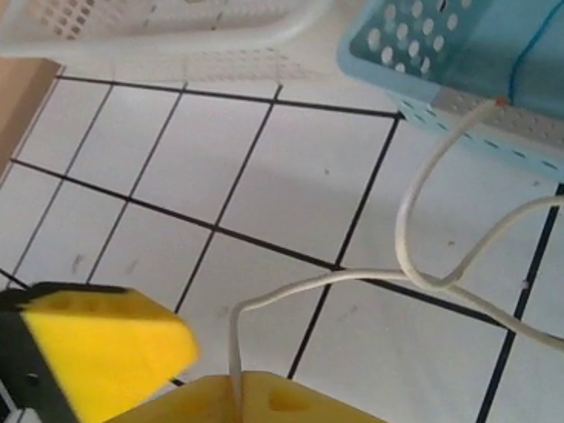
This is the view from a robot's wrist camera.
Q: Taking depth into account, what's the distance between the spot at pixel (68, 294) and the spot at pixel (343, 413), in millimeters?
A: 170 millimeters
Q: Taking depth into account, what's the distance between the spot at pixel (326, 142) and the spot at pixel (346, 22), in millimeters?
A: 93 millimeters
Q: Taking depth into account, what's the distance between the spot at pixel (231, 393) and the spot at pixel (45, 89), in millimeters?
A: 633 millimeters
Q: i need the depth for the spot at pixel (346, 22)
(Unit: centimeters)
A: 31.7 centimeters
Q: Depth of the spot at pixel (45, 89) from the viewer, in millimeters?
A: 642 millimeters
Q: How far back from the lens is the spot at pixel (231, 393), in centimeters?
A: 8.4 centimeters
